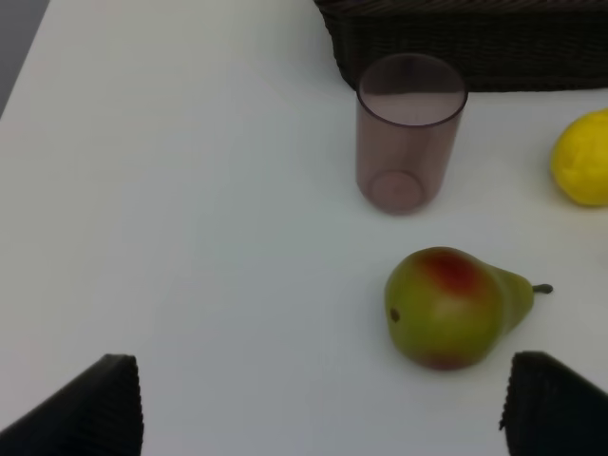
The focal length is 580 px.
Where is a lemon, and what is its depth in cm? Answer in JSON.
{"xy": [584, 157], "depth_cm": 34.6}
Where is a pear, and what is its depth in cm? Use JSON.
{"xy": [451, 306], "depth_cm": 27.7}
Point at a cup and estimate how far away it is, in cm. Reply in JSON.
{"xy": [408, 131], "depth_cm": 30.1}
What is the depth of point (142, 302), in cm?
34.1
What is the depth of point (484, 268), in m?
0.294
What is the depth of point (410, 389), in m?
0.311
